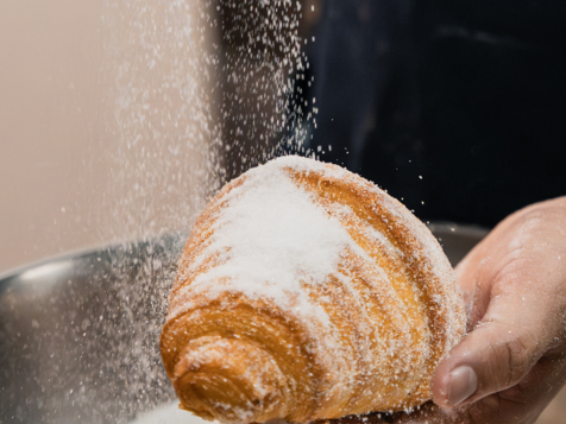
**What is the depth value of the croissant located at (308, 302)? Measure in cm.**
Roughly 38.4 centimeters.

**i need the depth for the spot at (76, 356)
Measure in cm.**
Roughly 52.7 centimeters.

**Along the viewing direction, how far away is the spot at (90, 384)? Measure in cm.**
Roughly 52.9 centimeters.

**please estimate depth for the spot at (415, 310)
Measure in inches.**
Roughly 16.5 inches.

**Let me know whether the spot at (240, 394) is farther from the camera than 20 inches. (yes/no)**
No.

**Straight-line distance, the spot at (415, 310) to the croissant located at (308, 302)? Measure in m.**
Roughly 0.052 meters.

